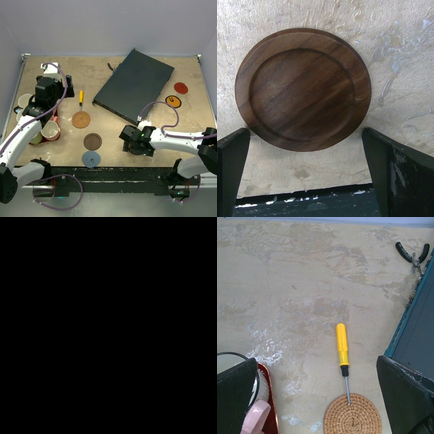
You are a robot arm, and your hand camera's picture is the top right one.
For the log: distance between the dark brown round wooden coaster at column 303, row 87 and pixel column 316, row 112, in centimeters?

About 2.0 cm apart.

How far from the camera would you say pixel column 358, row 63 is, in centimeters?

That's 12.2 cm.

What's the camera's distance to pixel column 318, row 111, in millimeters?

Somewhere near 135 mm.

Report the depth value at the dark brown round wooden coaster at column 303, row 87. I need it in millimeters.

About 126 mm from the camera.

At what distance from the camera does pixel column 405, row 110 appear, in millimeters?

Estimated at 147 mm.

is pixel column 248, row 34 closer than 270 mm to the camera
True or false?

True

